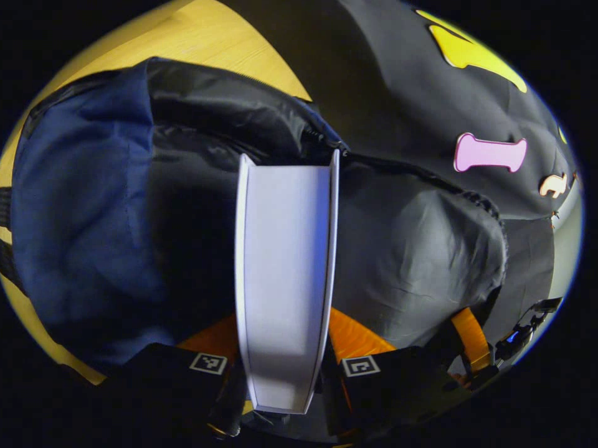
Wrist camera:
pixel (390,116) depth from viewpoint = 37.0 centimeters.
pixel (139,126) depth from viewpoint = 7.1 centimeters.
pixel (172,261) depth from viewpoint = 11.0 centimeters.
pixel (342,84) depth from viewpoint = 31.9 centimeters.
